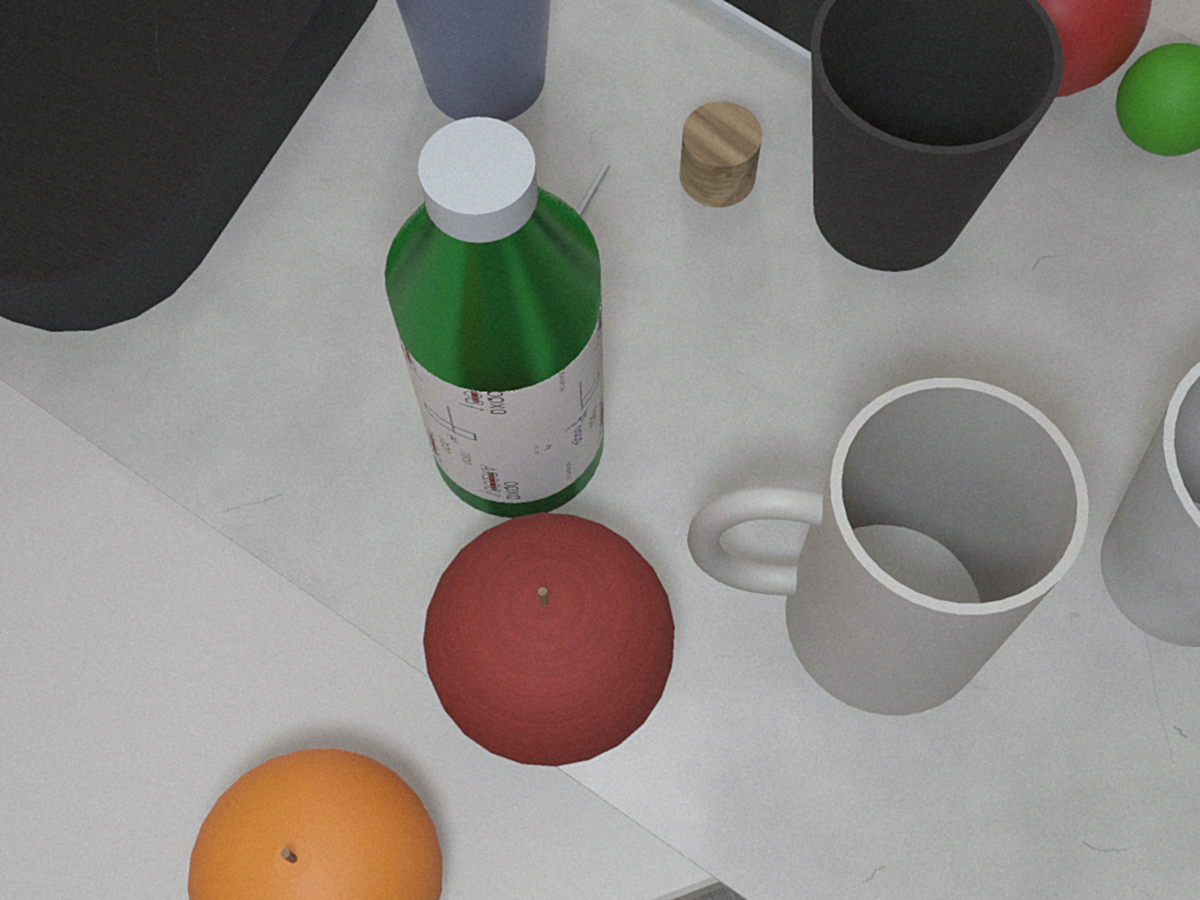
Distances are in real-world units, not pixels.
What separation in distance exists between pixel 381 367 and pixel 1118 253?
0.29m

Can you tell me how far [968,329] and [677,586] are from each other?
0.495 ft

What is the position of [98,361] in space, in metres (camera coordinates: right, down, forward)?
(-0.188, -0.033, 0.528)

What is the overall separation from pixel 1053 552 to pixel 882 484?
0.07m

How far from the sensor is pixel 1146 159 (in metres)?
0.56

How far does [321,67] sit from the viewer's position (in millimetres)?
573

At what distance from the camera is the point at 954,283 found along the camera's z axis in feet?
1.77

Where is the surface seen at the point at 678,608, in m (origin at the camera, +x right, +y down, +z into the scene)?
(0.027, 0.055, 0.486)

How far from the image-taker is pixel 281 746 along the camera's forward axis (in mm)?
470

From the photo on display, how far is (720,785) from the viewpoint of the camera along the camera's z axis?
18.17 inches

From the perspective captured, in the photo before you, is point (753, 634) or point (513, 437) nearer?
point (513, 437)

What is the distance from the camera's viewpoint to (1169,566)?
0.43 metres

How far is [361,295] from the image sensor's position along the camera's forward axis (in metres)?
0.54

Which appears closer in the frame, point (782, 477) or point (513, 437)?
point (513, 437)

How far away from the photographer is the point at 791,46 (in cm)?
57.7

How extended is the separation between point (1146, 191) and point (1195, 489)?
13.3 centimetres
